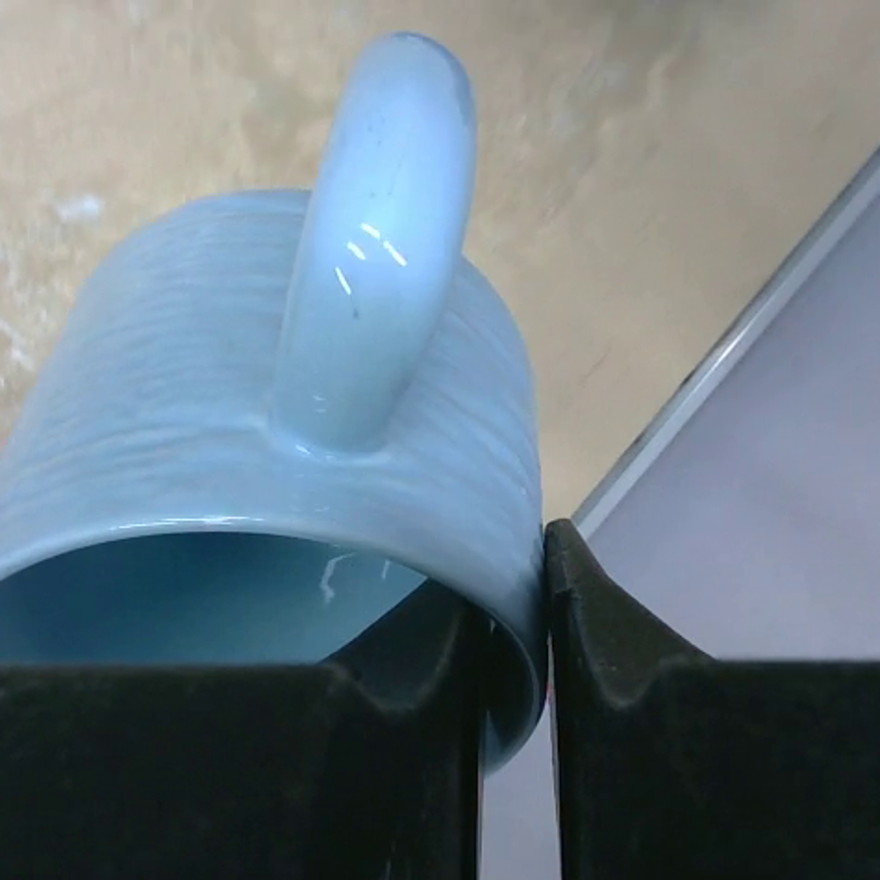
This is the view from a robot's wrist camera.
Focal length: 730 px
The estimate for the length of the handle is 0.055 m.
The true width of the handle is 0.017 m.
